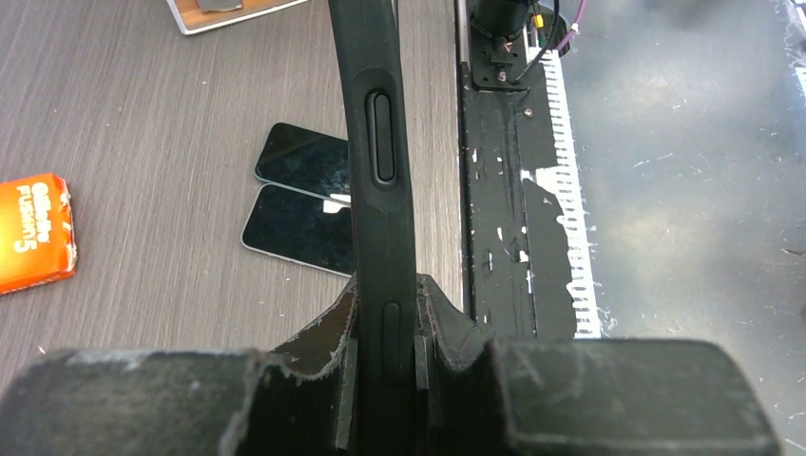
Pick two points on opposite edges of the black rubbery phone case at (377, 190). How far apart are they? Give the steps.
True span ≈ 1.1 cm
Edge pixels: (352, 193), (410, 188)
Span in the image = √((410 − 352)² + (193 − 188)²) = 58 px
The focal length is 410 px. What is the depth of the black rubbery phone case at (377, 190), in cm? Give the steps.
Depth = focal length × true span ÷ span in the image = 410 × 1.1 ÷ 58 = 7.8 cm
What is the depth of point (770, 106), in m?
0.53
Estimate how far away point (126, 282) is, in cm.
38.4
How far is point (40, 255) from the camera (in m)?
0.36
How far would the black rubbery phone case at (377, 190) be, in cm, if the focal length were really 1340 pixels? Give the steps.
Depth = focal length × true span ÷ span in the image = 1340 × 1.1 ÷ 58 = 25.4 cm
